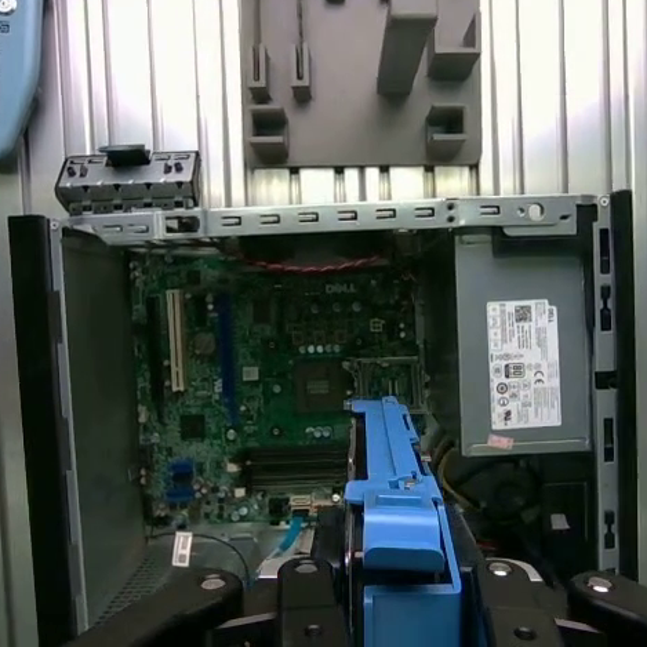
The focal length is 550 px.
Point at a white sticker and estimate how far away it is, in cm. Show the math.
Position in the image: (520, 359)
Edges: (521, 301), (526, 428)
Apparent size = √((526 − 521)² + (428 − 301)²) = 127 px
Real size ≈ 7.7 cm
Distance from the camera = focal length × real size ÷ apparent size = 550 × 7.7 ÷ 127 = 33.3 cm
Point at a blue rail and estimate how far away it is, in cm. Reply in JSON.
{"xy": [389, 468], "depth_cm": 16.4}
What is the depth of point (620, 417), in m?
0.32
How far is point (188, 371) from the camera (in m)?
0.47
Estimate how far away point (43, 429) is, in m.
0.31
